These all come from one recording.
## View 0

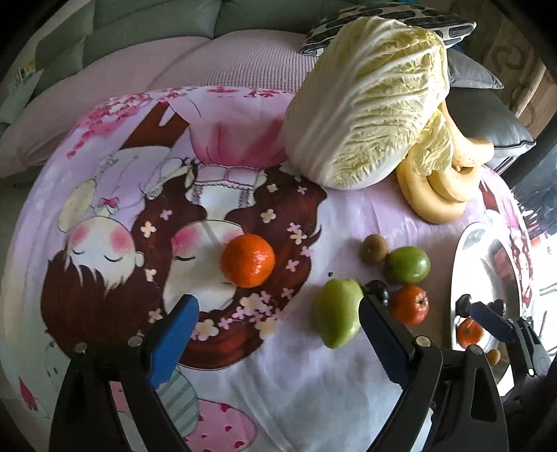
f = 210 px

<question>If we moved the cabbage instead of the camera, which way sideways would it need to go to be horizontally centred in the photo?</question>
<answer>left</answer>
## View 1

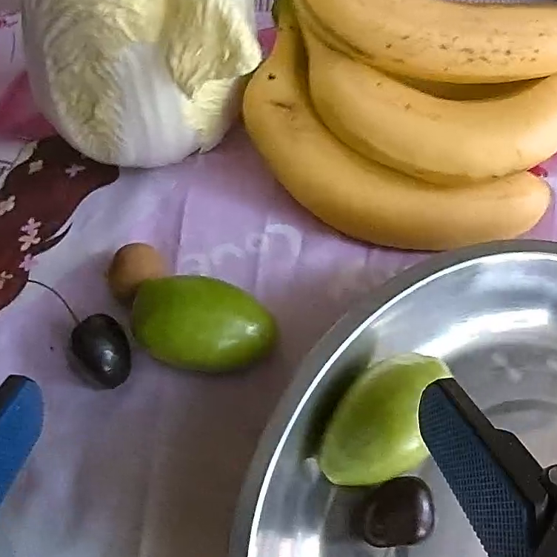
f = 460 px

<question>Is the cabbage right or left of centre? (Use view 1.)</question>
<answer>left</answer>
